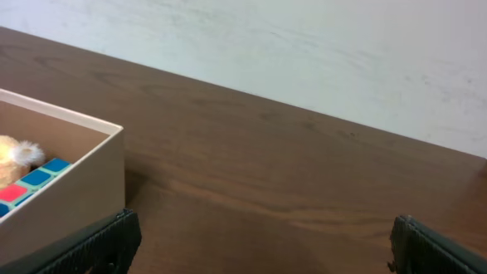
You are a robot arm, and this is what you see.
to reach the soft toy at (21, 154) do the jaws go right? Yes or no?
No
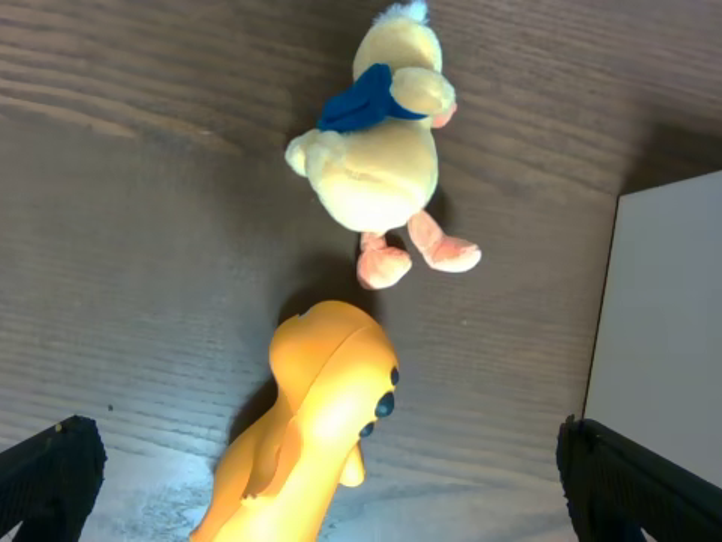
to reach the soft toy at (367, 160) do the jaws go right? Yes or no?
Yes
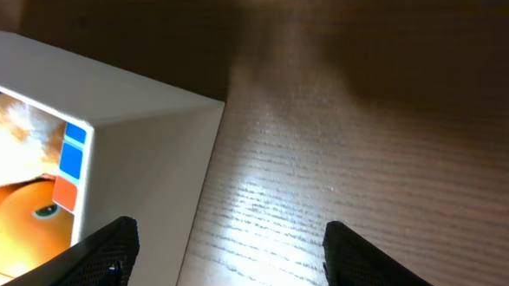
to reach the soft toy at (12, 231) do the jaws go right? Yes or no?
No
